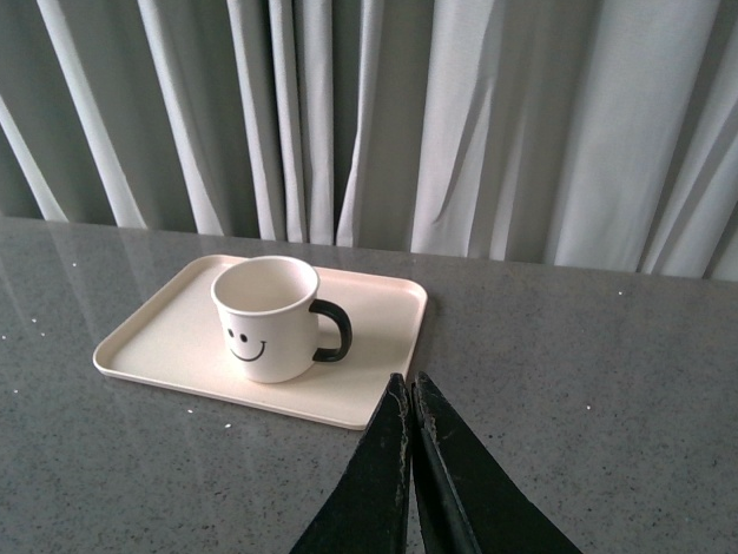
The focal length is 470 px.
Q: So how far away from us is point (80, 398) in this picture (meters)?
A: roughly 0.419 m
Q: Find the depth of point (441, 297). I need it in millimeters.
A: roughly 554 mm
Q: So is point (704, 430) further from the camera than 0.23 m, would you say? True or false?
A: true
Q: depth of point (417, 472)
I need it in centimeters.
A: roughly 8.6 cm
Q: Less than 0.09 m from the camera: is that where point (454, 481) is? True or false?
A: true
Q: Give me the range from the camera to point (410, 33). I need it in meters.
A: roughly 0.515 m
